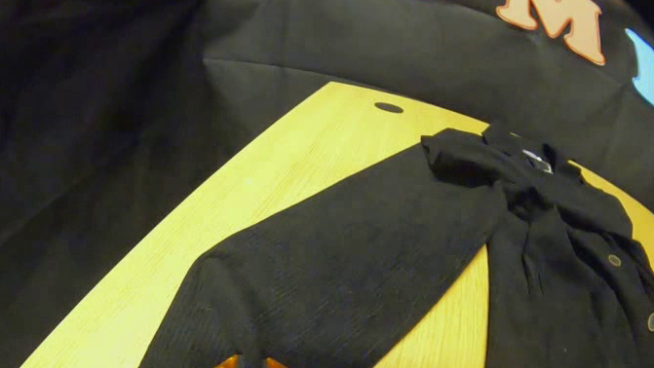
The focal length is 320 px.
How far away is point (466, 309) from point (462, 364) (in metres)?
0.044

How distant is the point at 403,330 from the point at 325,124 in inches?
12.26

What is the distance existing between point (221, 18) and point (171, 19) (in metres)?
0.201

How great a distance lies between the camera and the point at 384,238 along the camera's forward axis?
0.709ft

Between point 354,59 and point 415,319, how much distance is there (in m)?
0.760

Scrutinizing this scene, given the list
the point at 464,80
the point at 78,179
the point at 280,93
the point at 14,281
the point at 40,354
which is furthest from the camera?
the point at 280,93

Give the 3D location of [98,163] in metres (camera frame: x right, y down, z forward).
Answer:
(-0.411, -0.063, 0.457)

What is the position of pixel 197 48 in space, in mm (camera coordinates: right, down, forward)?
(-323, -444, 727)

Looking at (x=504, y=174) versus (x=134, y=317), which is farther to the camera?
(x=504, y=174)

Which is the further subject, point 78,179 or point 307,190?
point 78,179

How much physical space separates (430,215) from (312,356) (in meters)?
0.165

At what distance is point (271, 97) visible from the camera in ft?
2.801

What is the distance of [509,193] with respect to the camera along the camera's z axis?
28.4 centimetres

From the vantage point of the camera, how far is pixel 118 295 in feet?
0.437

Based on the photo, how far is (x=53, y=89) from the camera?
0.308m

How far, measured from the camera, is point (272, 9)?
0.720 m

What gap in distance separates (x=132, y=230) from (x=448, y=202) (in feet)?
2.083

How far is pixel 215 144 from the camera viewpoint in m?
0.924

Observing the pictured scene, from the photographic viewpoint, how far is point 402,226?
231 mm

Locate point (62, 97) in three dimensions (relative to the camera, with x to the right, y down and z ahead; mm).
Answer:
(-389, -181, 334)

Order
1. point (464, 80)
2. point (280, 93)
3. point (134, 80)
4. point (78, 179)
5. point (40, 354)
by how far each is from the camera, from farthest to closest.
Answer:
1. point (280, 93)
2. point (464, 80)
3. point (134, 80)
4. point (78, 179)
5. point (40, 354)

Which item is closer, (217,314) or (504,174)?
(217,314)

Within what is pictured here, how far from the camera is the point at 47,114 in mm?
310
